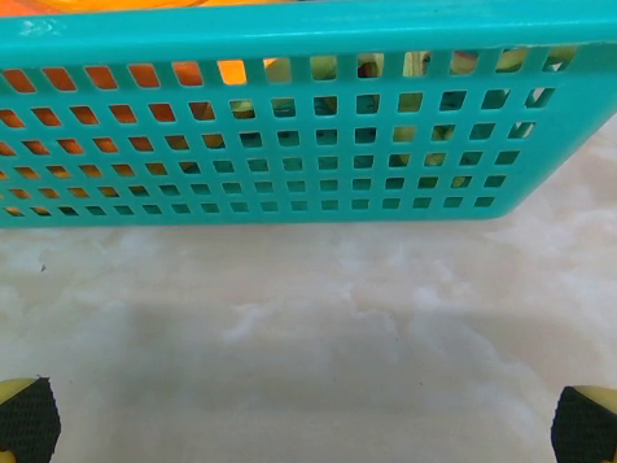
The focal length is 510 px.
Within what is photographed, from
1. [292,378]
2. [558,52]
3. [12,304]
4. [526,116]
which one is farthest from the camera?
[12,304]

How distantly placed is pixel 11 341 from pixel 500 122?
17.4 cm

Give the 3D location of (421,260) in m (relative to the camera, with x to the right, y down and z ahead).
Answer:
(0.041, 0.010, 0.188)

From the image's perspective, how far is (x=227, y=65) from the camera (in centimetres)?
12.1

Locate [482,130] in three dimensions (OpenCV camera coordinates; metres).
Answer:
(0.049, -0.029, 0.144)

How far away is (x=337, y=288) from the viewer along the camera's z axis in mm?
182

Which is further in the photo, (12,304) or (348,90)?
(12,304)

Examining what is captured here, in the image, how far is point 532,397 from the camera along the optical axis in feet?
0.508

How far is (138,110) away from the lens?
0.131m

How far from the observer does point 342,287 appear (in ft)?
0.598

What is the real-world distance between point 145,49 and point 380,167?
0.082 metres

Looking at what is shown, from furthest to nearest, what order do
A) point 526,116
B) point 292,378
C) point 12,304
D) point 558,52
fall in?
point 12,304
point 292,378
point 526,116
point 558,52

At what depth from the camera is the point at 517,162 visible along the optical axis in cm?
15.6

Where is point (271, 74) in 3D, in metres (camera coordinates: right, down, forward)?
(-0.009, -0.038, 0.122)

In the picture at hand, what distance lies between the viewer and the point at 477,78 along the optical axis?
120mm

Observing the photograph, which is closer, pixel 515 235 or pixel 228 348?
pixel 228 348

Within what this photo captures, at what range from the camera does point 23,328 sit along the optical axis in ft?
0.586

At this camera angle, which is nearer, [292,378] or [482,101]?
[482,101]

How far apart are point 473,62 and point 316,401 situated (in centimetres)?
10.6

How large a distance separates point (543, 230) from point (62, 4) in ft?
0.699

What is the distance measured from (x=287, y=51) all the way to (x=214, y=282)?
0.353 feet

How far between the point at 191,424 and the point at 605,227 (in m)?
0.163

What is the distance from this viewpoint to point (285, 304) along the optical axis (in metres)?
0.179
